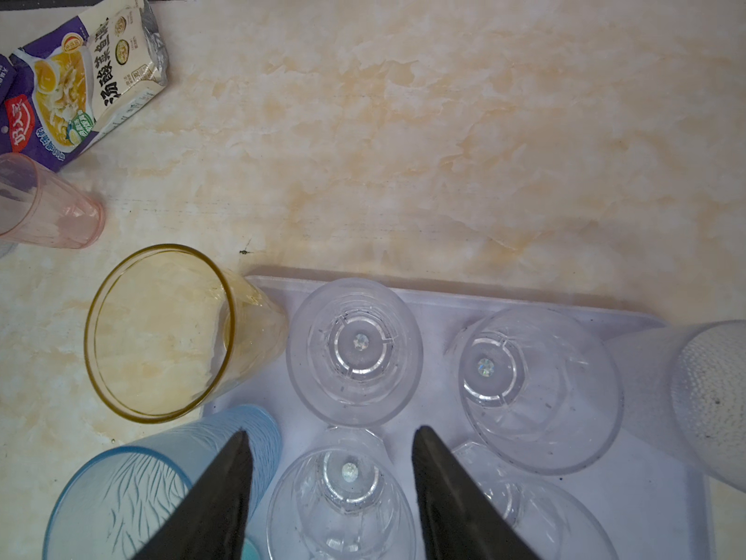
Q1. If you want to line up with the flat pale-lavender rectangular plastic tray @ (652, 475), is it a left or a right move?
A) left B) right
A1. B

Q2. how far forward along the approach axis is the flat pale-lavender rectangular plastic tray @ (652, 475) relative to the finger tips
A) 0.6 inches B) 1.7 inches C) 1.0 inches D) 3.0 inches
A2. D

